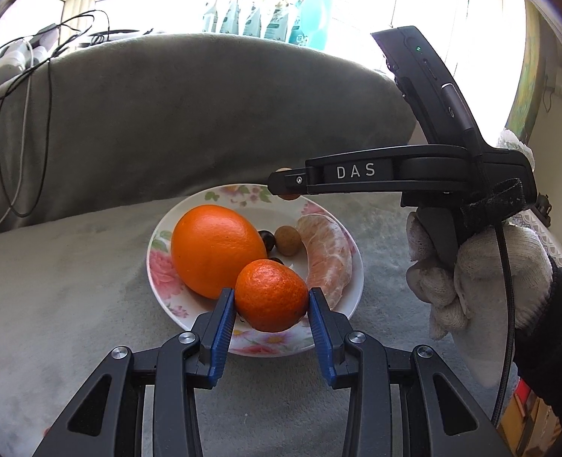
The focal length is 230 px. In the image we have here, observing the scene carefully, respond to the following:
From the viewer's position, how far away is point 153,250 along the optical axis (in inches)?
6.35

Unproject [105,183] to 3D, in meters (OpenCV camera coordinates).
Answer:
(-0.214, -0.057, 0.220)

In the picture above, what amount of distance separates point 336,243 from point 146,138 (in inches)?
9.02

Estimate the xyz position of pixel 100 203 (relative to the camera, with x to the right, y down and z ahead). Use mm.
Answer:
(-232, -35, 231)

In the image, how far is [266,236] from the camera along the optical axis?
0.208 meters

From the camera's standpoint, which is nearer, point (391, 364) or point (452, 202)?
point (391, 364)

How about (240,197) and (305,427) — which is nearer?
(305,427)

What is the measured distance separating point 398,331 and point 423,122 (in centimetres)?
17.3

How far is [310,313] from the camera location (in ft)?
0.355

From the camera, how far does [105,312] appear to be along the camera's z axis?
0.453 feet

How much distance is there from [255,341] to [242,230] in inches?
2.84

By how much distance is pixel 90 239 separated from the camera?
0.182m

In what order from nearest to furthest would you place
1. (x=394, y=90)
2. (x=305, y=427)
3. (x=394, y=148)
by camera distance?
(x=394, y=148) → (x=305, y=427) → (x=394, y=90)

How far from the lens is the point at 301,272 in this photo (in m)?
0.206

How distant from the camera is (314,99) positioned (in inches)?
10.90

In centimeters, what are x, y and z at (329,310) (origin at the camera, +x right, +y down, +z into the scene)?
(2.2, 3.6, 9.6)

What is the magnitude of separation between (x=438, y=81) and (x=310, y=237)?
0.538 feet

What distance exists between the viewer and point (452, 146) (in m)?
0.070

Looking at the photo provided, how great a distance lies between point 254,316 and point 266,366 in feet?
0.223

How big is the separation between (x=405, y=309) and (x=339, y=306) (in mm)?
91

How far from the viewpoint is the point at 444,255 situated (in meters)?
0.109

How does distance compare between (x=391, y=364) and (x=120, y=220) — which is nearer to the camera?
(x=391, y=364)

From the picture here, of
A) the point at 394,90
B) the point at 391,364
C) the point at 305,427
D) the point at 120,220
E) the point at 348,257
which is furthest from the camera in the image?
the point at 394,90
